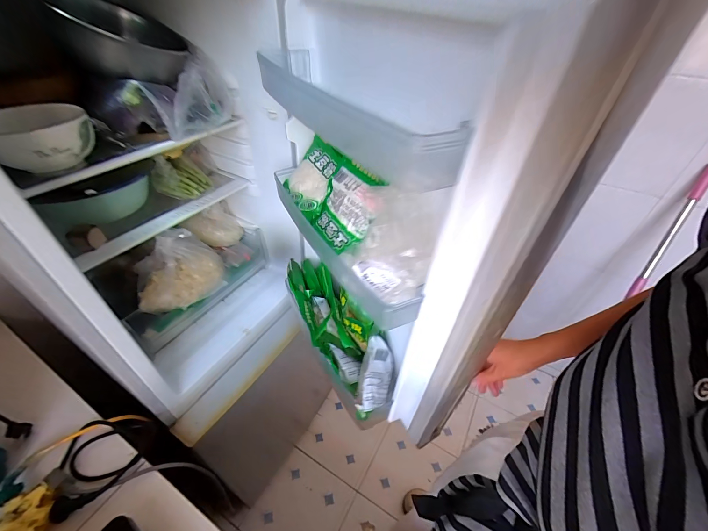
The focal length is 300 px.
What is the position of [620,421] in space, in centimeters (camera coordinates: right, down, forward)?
(17.6, 10.3, 20.1)

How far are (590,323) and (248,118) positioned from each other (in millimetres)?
716

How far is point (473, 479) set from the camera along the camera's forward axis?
1.270 feet

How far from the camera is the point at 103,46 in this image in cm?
47.0

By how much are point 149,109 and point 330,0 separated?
367 mm

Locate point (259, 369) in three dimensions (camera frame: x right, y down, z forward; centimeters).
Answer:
(-23.6, 25.8, 75.4)

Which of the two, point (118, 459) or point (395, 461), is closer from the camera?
point (118, 459)

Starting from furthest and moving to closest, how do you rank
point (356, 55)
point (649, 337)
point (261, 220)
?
point (261, 220) → point (356, 55) → point (649, 337)

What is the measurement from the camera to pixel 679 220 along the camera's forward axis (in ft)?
2.694

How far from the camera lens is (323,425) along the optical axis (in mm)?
1240

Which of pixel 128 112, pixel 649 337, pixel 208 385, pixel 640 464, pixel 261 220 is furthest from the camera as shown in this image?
pixel 261 220

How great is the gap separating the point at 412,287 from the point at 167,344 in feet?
2.045

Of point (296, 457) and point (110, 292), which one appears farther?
point (296, 457)

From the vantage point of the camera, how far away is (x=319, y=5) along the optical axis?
40.2cm

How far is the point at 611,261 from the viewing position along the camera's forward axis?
1058mm

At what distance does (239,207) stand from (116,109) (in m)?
0.376

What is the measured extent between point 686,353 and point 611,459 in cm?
8.2

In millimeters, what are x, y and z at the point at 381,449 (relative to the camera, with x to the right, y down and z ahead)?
(107, 733, 1212)

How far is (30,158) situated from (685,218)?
1.371 metres

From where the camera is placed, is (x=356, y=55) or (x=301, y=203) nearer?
(x=356, y=55)

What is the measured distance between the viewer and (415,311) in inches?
14.75

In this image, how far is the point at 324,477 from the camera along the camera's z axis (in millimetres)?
1127

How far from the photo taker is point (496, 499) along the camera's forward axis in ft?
1.108
